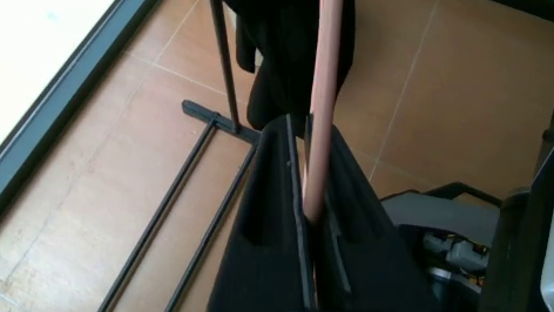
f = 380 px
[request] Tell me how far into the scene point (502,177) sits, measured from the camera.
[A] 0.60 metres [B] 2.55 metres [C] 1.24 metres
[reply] C
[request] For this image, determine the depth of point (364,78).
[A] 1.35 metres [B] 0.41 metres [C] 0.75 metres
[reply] A
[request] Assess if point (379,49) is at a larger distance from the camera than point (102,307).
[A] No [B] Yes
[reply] B
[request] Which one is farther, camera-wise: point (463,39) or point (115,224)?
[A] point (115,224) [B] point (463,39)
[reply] B
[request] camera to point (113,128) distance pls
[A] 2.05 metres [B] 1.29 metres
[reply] B
